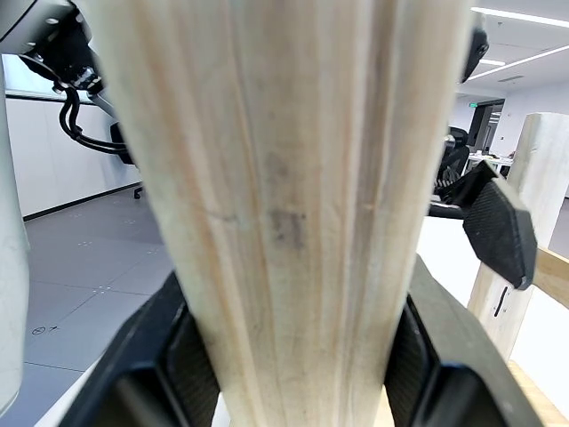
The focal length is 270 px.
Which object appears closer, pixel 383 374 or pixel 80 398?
pixel 80 398

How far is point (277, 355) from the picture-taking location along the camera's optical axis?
0.064m

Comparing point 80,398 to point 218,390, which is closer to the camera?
point 80,398

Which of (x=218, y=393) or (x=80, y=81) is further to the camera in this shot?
(x=80, y=81)

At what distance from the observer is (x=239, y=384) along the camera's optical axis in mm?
71

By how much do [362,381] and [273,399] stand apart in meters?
0.024

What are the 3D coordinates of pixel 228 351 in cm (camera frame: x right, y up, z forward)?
(-1.6, -3.0, 6.5)

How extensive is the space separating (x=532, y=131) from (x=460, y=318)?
0.482ft

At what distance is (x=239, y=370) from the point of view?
6.8 cm

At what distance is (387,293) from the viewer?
57 millimetres

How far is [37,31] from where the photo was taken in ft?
0.665

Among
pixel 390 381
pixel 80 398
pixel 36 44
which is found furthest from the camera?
pixel 36 44

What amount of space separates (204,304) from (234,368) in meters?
0.021

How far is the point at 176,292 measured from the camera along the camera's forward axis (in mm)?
66

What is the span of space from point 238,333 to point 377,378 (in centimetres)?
3.8

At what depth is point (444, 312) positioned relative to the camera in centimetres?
6.0

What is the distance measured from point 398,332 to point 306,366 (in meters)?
0.024

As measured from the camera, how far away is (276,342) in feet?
0.205

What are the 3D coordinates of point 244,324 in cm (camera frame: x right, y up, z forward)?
(-1.1, -2.2, 6.0)

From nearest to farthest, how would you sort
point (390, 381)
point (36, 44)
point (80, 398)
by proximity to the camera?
point (80, 398), point (390, 381), point (36, 44)

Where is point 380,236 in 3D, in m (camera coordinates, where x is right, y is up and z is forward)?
(0.016, -0.002, 0.053)

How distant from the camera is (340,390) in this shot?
0.231ft
